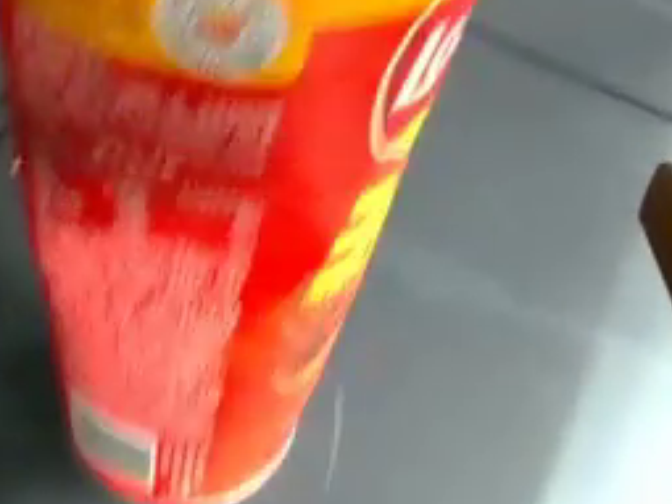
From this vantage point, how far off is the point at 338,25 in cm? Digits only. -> 9.1
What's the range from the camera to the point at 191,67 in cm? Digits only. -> 9.4
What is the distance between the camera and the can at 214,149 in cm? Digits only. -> 10.5
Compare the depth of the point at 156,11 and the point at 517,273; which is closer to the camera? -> point at 156,11
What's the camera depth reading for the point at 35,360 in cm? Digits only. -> 23.5
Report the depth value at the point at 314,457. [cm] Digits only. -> 23.8
